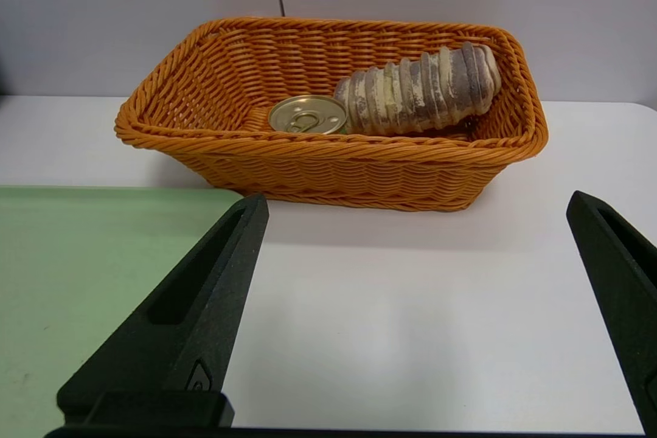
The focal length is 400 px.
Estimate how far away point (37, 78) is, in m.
0.438
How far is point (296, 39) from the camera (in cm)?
38.3
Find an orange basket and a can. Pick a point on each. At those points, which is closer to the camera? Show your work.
Orange basket: pixel (250, 61), depth ≈ 39.5 cm
Can: pixel (309, 113), depth ≈ 34.6 cm
Depths: 34.6 < 39.5
Answer: can
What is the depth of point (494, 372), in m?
0.244
